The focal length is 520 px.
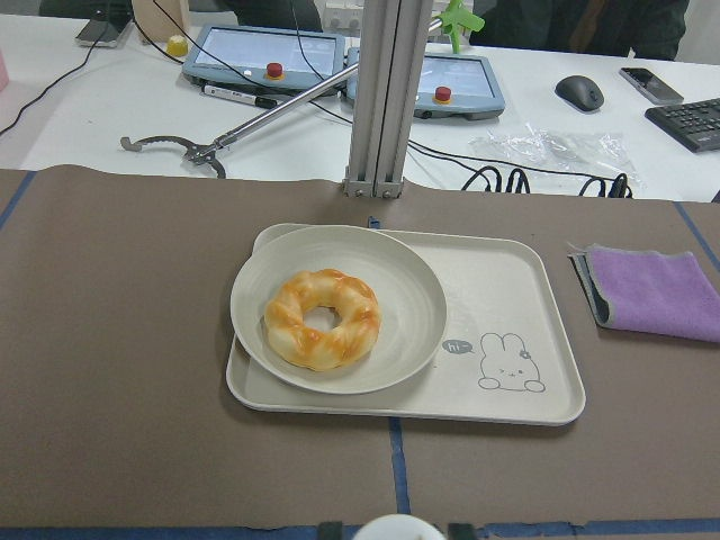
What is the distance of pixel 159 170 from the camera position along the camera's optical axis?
0.799 meters

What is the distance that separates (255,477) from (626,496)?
0.284 metres

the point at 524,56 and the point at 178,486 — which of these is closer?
the point at 178,486

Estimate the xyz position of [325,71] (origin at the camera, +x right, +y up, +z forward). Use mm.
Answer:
(-67, 387, 1005)

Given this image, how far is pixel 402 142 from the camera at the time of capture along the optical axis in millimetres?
572

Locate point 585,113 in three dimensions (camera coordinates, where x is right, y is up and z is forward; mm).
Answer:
(452, 321, 1050)

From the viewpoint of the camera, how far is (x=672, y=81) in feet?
3.948

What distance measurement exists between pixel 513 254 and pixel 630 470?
0.805 feet

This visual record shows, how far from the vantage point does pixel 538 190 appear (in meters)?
0.846

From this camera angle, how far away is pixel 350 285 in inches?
18.98

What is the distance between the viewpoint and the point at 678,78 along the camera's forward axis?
1.217 m

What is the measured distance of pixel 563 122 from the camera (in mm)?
1015

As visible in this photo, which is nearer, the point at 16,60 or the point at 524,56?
the point at 16,60

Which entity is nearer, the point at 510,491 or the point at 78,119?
the point at 510,491

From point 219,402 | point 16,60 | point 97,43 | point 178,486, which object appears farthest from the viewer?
point 97,43

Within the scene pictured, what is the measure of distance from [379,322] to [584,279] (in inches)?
9.67

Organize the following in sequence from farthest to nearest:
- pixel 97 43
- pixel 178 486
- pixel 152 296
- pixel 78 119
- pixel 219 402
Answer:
pixel 97 43, pixel 78 119, pixel 152 296, pixel 219 402, pixel 178 486

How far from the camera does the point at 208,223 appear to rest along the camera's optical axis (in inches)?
22.57

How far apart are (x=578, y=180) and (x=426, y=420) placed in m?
0.610

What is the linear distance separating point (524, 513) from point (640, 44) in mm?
1335

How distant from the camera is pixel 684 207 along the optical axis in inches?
26.61

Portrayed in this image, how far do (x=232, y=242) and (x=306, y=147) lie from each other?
0.368 meters

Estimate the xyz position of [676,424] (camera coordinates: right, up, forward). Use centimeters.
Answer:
(27.4, -13.2, 45.2)
